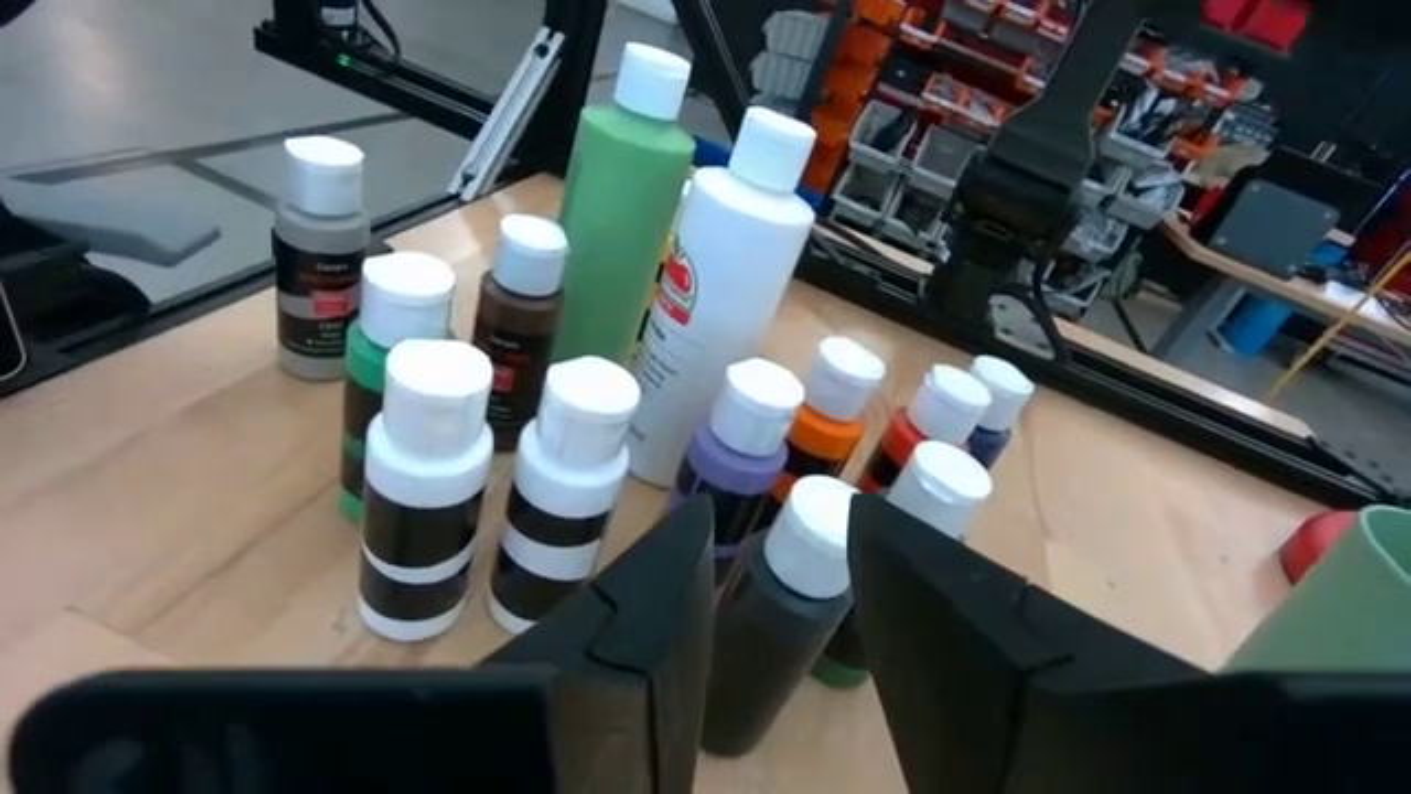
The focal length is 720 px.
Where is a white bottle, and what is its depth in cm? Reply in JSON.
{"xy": [717, 279], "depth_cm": 27.2}
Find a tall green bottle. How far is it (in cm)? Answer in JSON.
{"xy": [625, 188], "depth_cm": 29.3}
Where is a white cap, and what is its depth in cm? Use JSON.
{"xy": [814, 537], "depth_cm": 18.9}
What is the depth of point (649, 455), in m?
0.320
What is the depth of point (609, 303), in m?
0.323
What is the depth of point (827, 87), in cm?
243.6
